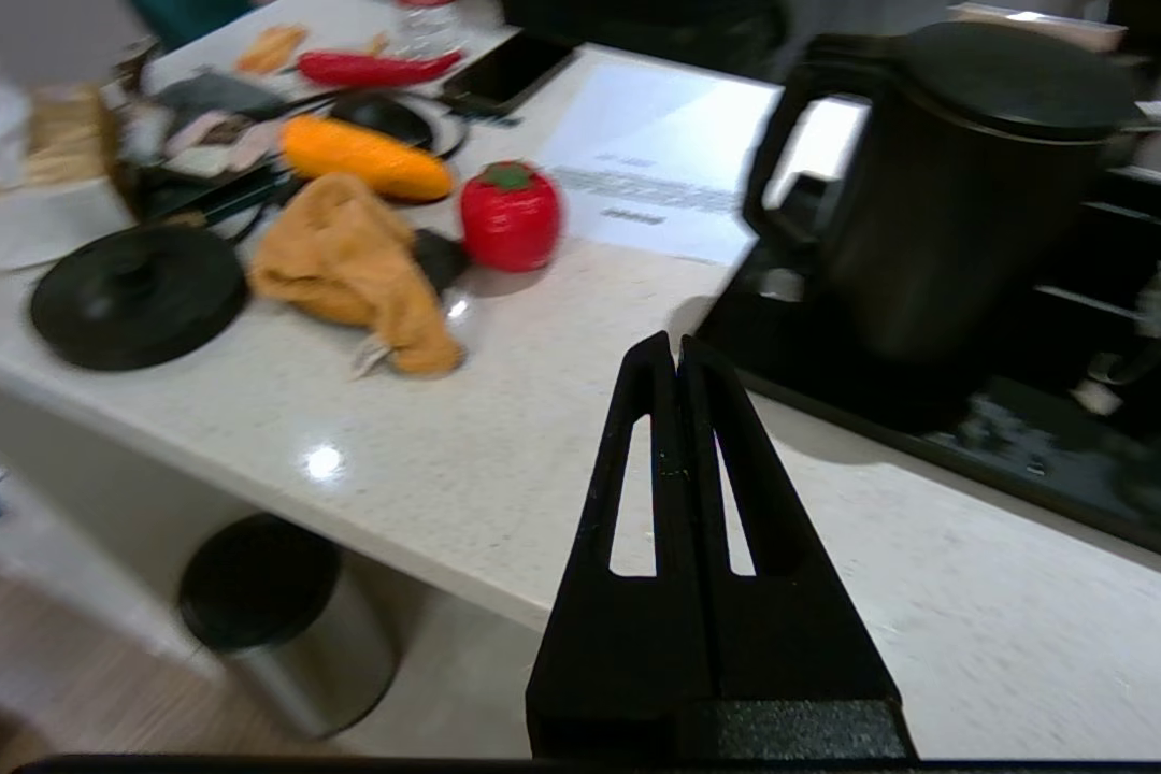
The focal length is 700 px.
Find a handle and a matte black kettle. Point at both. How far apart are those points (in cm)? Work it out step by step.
Handle: pixel (845, 62), depth ~ 34.4 cm
Matte black kettle: pixel (1003, 105), depth ~ 31.1 cm
Offset across the image ~ 6.9 cm
Depth offset = 34.4 - 31.1 = 3.3 cm
Distance = sqrt(offset across the image**2 + depth offset**2) = sqrt(6.9**2 + 3.3**2) = 7.6 cm
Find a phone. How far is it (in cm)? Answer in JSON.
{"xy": [491, 87], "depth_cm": 67.0}
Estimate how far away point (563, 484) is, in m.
0.39
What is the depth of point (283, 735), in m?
1.07
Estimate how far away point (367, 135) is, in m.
0.53
